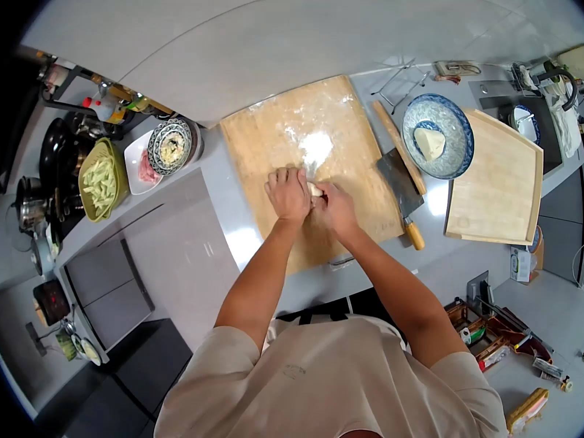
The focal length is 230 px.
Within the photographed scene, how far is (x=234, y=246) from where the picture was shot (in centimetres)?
60.3

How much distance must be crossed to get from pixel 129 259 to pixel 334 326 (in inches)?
70.55

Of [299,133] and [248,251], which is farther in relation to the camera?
[248,251]

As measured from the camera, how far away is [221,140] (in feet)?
1.85

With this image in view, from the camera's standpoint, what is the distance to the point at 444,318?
0.925 ft

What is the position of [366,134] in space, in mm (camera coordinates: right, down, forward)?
(185, -215, 515)

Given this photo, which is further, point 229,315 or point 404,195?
point 404,195

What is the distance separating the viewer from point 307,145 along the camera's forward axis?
0.54 meters

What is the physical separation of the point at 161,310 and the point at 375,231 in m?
1.75

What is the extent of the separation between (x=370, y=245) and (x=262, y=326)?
25.5 centimetres

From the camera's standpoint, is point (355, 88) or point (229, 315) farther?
point (355, 88)

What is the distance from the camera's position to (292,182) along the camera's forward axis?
1.615 ft

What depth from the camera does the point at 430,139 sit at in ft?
1.53

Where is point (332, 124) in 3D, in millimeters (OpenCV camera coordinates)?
(98, -238, 519)

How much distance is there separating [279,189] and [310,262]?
0.21m

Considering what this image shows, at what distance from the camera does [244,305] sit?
0.34 meters

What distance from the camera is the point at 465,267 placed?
1.36 metres

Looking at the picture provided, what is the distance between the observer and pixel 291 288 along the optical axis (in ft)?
1.98

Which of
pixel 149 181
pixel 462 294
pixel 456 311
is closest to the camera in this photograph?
pixel 149 181

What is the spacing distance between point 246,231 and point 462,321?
5.704ft

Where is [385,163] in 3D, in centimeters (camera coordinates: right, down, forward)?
(23.3, -14.1, 51.6)

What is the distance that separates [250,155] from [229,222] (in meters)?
0.19

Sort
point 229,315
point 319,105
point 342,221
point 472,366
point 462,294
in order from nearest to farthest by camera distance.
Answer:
point 472,366, point 229,315, point 342,221, point 319,105, point 462,294
